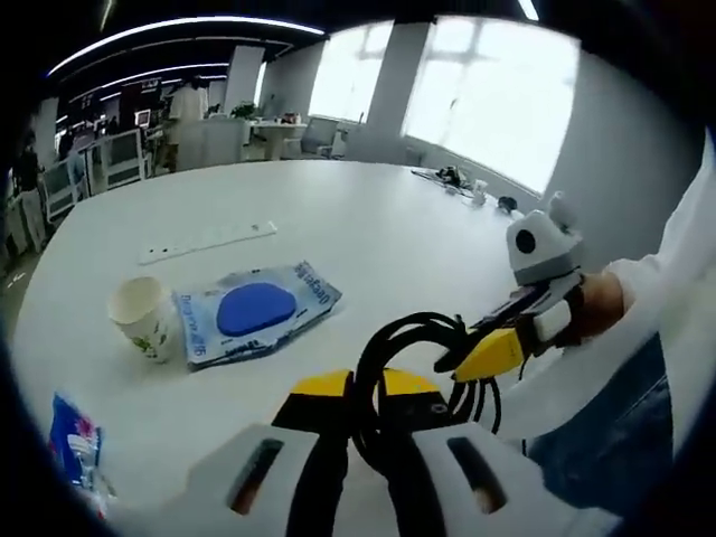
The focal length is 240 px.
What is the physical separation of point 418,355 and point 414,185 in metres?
0.923

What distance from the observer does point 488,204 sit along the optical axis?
3.964ft

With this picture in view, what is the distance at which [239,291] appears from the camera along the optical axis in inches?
11.33

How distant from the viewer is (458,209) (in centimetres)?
90.5

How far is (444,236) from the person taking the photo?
63.0cm

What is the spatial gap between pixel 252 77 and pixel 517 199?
587.1 centimetres

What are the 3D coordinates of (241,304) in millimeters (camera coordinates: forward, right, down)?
(272, -162, 51)

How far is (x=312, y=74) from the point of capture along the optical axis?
343.4 centimetres

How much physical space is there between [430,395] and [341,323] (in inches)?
9.36

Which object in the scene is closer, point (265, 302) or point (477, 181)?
point (265, 302)

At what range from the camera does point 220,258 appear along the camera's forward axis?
0.349 m

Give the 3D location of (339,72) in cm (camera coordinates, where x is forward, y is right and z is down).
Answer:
(296.6, -45.1, -324.2)

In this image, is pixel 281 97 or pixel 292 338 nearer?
pixel 292 338

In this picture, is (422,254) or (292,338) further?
(422,254)

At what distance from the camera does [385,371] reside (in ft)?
0.335

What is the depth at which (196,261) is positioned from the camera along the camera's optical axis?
327 mm

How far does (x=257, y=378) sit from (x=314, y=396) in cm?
17.6

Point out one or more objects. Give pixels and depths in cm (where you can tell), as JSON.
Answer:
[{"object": "black coiled cable", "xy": [420, 356]}, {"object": "paper cup", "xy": [143, 316]}, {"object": "blue snack bag", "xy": [73, 436]}, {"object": "white table", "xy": [369, 224], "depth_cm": 57.8}, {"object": "white power strip", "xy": [206, 237], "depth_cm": 38.4}, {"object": "blue packet", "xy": [254, 309], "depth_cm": 27.4}]
